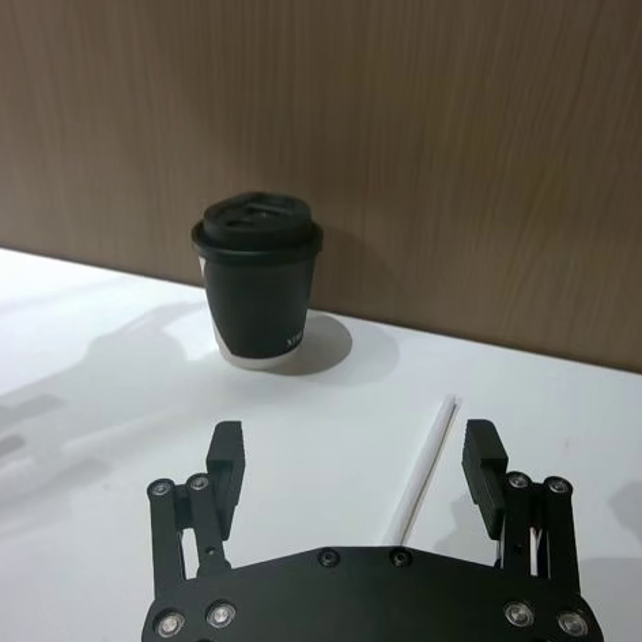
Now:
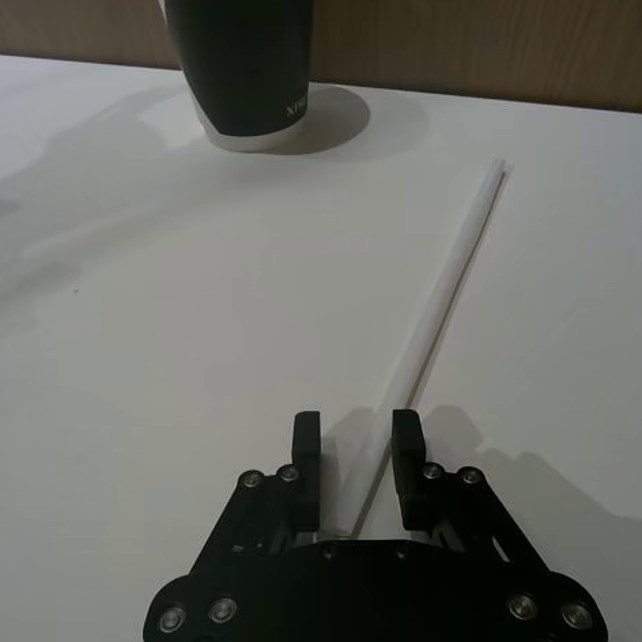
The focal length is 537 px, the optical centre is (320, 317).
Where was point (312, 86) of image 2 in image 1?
[307, 317]
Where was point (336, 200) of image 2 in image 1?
[322, 419]
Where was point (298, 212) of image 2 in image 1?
[291, 428]
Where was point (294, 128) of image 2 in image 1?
[291, 353]
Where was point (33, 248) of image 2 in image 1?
[72, 443]
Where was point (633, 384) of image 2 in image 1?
hidden
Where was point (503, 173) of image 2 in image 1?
[455, 405]
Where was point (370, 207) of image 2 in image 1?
[349, 428]
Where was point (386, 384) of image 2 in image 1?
hidden
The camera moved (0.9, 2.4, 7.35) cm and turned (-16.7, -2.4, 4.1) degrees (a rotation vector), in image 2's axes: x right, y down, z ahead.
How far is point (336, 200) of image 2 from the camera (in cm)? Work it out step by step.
Same point in image 1: (322, 419)
Lens distortion: small
Corrected for the turn = (322, 419) rotated by (16.7, 2.4, -4.1) degrees = (346, 260)
Parallax in y = 260 - 200 = 60 px
Pixels from centre = 260 - 317 = -57 px
Depth = (focal length · move down - pixels from centre · move ahead) / parallax = (537 · 2.4 - (-57) · 7.35) / 60 = (1288.8 - (-418.95)) / 60 = 1707.75 / 60 = 28.5 cm
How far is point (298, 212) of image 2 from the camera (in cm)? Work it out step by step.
Same point in image 1: (291, 428)
Lens distortion: small
Corrected for the turn = (291, 428) rotated by (16.7, 2.4, -4.1) degrees = (316, 271)
Parallax in y = 271 - 212 = 59 px
Pixels from centre = 271 - 317 = -46 px
Depth = (focal length · move down - pixels from centre · move ahead) / parallax = (537 · 2.4 - (-46) · 7.35) / 59 = (1288.8 - (-338.1)) / 59 = 1626.9 / 59 = 27.6 cm
